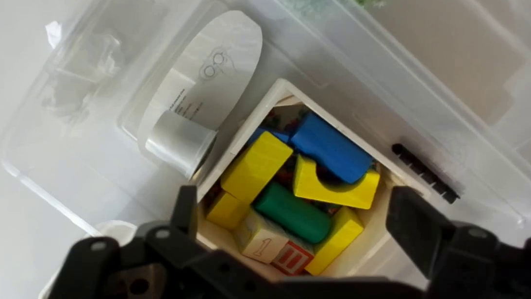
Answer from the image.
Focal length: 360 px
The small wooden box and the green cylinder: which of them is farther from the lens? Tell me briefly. Looks like the green cylinder.
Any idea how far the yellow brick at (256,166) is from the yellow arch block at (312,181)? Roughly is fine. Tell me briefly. Somewhere around 46 millimetres.
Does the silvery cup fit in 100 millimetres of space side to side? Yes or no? yes
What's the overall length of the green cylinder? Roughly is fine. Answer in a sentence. I'd guess 66 millimetres.
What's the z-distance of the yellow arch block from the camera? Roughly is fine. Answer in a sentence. It's 284 millimetres away.
